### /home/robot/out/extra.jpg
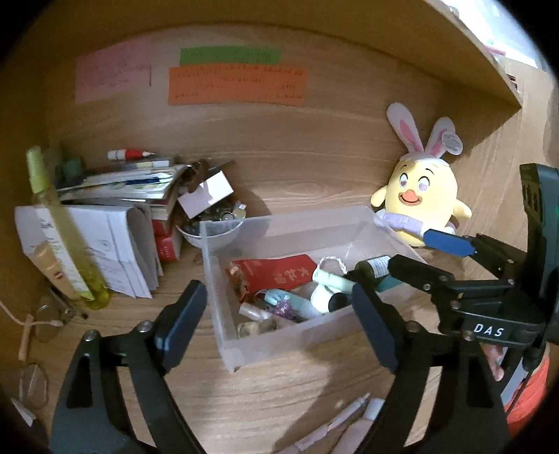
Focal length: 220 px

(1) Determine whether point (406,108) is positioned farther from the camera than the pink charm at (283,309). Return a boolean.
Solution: true
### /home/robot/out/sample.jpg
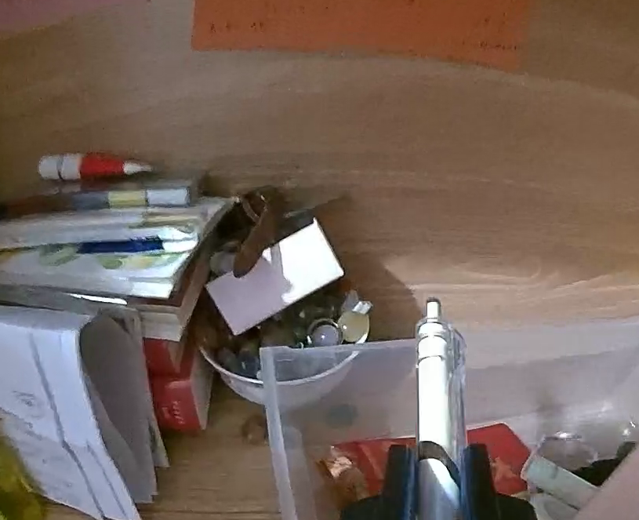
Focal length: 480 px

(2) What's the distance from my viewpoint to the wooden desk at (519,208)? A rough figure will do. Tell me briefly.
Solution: Somewhere near 0.33 m.
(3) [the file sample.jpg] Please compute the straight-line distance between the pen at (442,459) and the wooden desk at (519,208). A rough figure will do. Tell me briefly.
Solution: Around 0.26 m.
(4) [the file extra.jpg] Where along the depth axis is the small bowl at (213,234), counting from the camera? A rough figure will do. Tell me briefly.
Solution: Roughly 0.27 m from the viewpoint.
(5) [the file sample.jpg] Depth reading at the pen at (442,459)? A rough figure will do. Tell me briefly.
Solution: 0.11 m from the camera.
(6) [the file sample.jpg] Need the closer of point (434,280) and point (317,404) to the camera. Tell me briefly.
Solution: Closer: point (317,404)
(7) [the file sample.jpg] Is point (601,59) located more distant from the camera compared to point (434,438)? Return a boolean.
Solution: true
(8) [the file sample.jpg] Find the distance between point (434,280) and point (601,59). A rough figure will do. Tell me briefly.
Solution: Around 0.21 m, point to point.
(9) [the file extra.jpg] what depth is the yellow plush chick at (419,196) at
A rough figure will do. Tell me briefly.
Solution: The yellow plush chick at (419,196) sits about 0.31 m away.
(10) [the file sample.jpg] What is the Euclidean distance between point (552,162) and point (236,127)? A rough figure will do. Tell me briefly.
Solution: That's roughly 0.22 m.
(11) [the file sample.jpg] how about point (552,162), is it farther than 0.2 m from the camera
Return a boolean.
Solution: true
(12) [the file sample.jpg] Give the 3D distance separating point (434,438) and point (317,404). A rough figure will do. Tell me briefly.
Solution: Straight line: 0.15 m.
